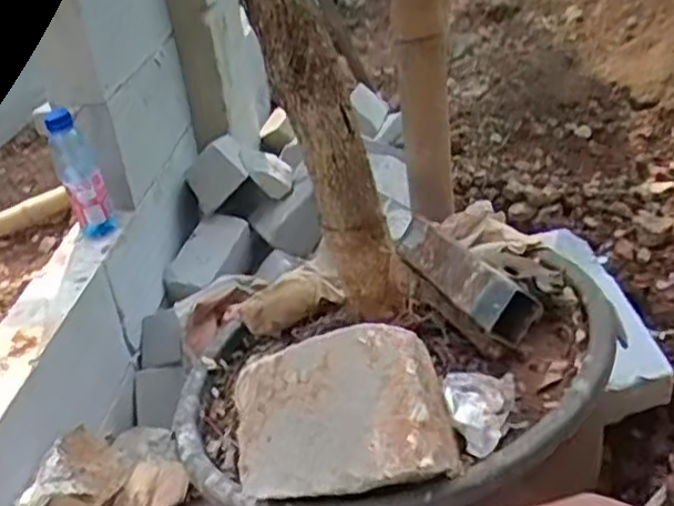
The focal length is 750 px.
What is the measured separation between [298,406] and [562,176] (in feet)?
3.184

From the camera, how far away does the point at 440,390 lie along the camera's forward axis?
31.00 inches

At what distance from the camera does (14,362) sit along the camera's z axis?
104.1 cm

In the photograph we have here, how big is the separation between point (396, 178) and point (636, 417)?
78.2cm

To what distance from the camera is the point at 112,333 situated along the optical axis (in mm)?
1319

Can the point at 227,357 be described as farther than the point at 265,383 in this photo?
Yes

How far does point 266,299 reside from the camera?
3.457 ft

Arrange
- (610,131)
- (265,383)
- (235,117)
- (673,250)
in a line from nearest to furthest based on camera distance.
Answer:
(265,383) → (673,250) → (610,131) → (235,117)

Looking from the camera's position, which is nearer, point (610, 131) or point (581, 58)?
point (610, 131)

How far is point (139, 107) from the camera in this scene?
1.552 metres

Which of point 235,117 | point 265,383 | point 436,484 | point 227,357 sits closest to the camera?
point 436,484

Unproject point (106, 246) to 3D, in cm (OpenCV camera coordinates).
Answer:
(-40.8, -1.1, 133.5)

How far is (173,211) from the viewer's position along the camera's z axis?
65.81 inches

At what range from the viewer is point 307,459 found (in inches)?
28.85

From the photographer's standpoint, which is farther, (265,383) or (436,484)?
(265,383)

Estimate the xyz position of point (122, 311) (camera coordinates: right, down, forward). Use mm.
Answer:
(-385, 105, 1354)

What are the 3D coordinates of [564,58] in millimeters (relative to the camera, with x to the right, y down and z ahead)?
(633, -541, 2088)

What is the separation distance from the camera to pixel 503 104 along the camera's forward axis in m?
1.998

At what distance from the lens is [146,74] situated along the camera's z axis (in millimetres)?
1645

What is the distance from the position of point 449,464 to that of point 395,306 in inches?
9.27

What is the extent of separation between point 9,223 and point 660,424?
2.355 metres

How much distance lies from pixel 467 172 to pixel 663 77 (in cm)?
50.0

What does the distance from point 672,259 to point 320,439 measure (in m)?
0.751
